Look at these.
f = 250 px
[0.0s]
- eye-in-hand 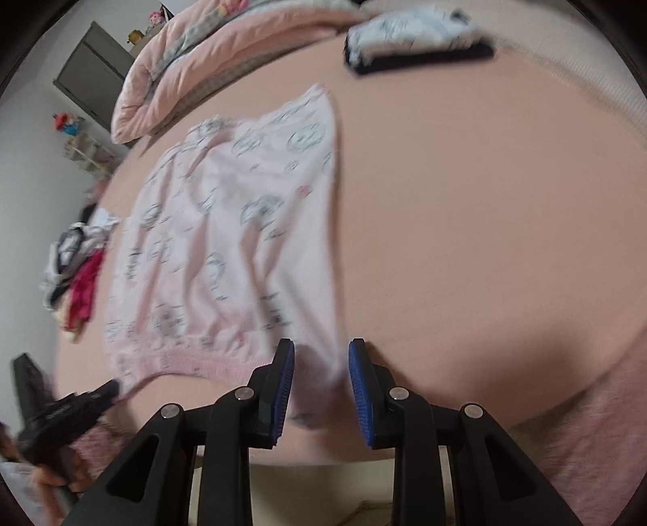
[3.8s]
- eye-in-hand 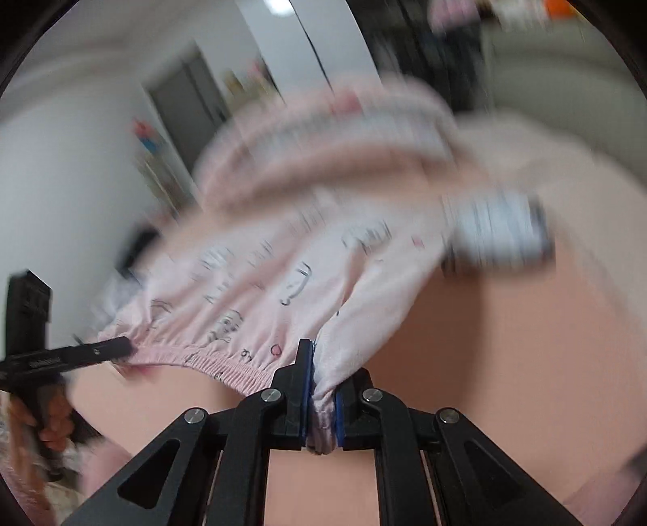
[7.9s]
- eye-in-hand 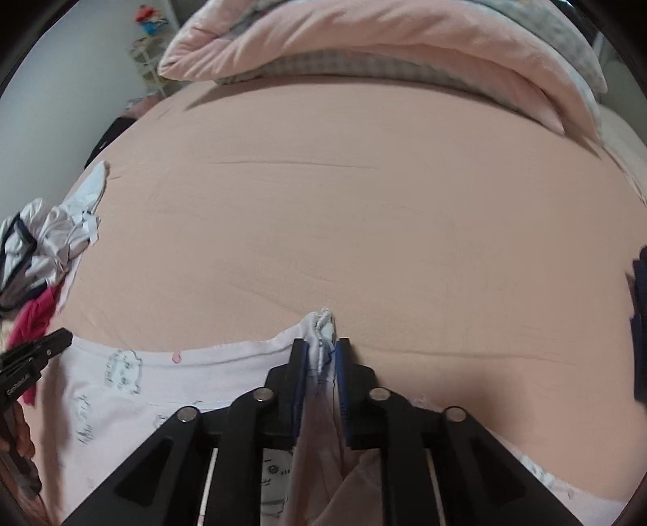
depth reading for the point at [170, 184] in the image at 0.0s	29.8 cm
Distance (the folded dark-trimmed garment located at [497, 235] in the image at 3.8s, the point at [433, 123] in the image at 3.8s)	47.2 cm
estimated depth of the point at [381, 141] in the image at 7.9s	21.5 cm
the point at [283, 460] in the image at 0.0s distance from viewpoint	12.0 cm
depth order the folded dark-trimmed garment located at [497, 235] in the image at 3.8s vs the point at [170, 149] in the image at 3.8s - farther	the point at [170, 149] in the image at 3.8s
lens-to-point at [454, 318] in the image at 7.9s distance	12.1 cm
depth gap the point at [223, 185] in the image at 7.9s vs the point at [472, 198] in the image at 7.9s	5.8 cm
